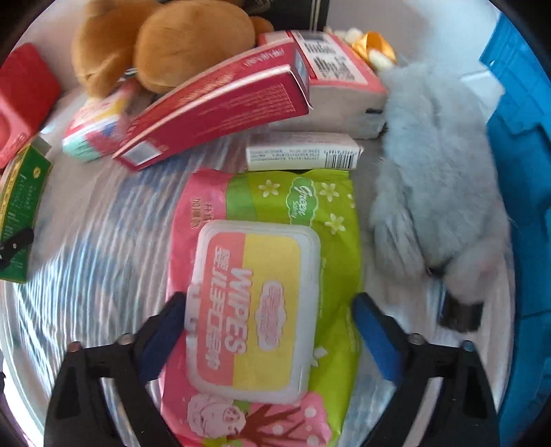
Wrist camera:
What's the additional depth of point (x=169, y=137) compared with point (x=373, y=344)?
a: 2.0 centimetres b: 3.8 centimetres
b: 3.8 centimetres
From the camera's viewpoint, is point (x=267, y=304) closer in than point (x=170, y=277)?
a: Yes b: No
a: Yes
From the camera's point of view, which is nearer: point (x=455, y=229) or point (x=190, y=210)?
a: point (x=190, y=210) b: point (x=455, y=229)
b: point (x=455, y=229)
